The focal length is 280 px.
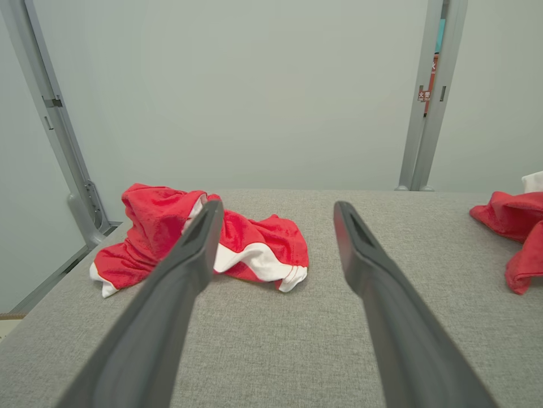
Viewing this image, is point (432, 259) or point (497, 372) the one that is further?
point (432, 259)

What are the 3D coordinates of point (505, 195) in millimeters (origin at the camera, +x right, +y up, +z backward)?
(272, 10, -316)

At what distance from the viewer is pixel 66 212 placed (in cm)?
74.8

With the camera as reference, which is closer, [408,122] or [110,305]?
[110,305]

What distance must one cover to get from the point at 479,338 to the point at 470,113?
2.005 feet

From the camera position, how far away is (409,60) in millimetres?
606

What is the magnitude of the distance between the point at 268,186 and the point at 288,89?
270 mm

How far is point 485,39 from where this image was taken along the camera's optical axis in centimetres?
56.8

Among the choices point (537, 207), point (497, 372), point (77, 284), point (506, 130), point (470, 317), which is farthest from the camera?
point (506, 130)

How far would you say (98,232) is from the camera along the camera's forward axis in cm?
82.3

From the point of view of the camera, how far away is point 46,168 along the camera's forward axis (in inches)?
26.71

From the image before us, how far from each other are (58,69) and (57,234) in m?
0.442

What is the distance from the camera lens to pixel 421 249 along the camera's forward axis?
12.35 inches

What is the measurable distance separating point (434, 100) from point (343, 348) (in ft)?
2.099

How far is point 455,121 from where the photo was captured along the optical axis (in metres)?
0.656

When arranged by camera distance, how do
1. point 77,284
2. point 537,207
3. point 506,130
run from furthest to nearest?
point 506,130, point 77,284, point 537,207

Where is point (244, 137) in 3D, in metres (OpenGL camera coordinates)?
(-0.073, 0.178, -0.740)

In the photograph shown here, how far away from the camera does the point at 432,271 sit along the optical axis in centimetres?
28.4

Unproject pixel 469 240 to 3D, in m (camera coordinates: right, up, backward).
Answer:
(0.232, -0.043, -0.323)

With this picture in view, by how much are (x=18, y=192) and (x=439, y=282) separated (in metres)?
0.832

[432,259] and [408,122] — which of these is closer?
[432,259]

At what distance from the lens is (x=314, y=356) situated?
218mm

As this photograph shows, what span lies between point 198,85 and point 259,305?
0.608 meters
